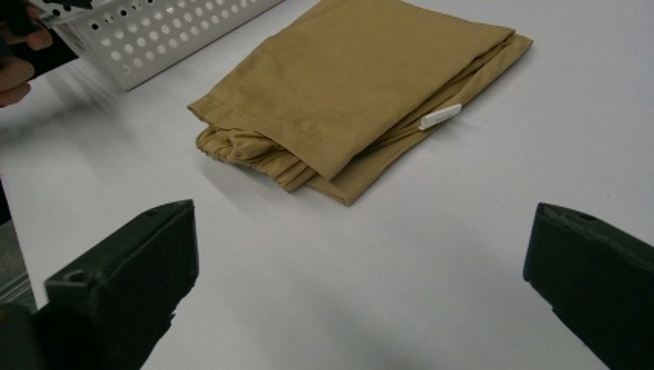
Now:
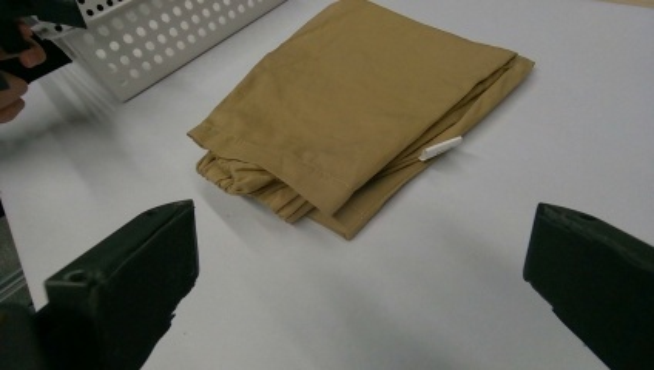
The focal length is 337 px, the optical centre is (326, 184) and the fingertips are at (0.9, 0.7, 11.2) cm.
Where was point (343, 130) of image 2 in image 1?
[343, 102]
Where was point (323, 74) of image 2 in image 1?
[323, 55]
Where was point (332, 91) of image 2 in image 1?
[332, 70]
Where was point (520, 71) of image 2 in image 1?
[518, 48]
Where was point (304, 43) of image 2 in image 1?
[305, 29]
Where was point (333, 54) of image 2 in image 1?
[333, 38]
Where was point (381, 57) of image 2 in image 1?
[380, 39]
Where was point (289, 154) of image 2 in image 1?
[288, 123]
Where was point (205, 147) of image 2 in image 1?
[205, 119]
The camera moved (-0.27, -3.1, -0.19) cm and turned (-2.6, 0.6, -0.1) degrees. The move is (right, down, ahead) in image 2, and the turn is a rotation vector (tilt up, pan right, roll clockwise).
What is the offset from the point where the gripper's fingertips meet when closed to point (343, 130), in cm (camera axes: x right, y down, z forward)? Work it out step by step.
In image 1: (343, 102)
Lens distortion: small
Corrected for the turn = (343, 102) rotated by (2.6, -0.6, 0.1) degrees = (340, 86)
Disparity in y = 86 - 130 = -44 px
Pixels from centre = 86 - 184 = -98 px
Depth = (focal length * move down - pixels from centre * move ahead) / disparity = (337 * (-3.1) - (-98) * (-0.19)) / (-44) = (-1044.7 - 18.62) / (-44) = -1063.32 / (-44) = 24.2 cm
Right of the camera = (x - centre x) * depth / focal length = (343 - 326) * 24.2 / 337 = 1.2 cm
Down from the camera = (y - centre y) * depth / focal length = (130 - 184) * 24.2 / 337 = -3.9 cm
From the fingertips = (right, down, depth) - fingertips = (1.2, -3.9, 24.2) - (0.9, 0.7, 11.2) = (0.3, -4.6, 13.0) cm
Between the fingers? no
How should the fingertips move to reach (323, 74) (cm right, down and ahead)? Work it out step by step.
In image 1: (323, 55)
Lens distortion: small
Corrected for the turn = (323, 55) rotated by (2.6, -0.6, 0.1) degrees = (320, 37)
Disparity in y = 37 - 74 = -37 px
Pixels from centre = 37 - 184 = -147 px
Depth = (focal length * move down - pixels from centre * move ahead) / disparity = (337 * (-3.1) - (-147) * (-0.19)) / (-37) = (-1044.7 - 27.93) / (-37) = -1072.63 / (-37) = 29.0 cm
Right of the camera = (x - centre x) * depth / focal length = (323 - 326) * 29.0 / 337 = -0.3 cm
Down from the camera = (y - centre y) * depth / focal length = (74 - 184) * 29.0 / 337 = -9.5 cm
From the fingertips = (right, down, depth) - fingertips = (-0.3, -9.5, 29.0) - (0.9, 0.7, 11.2) = (-1.2, -10.2, 17.8) cm
Between the fingers? no
